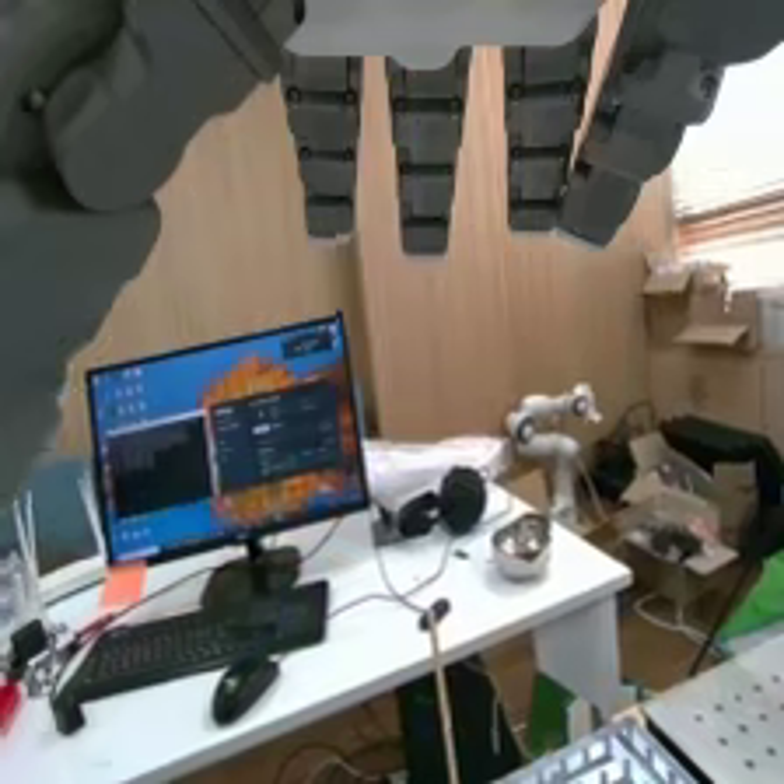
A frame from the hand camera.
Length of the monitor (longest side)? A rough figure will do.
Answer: 547 millimeters.
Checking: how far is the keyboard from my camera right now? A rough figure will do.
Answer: 839 millimeters.
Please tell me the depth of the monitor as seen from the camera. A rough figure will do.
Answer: 1021 millimeters.
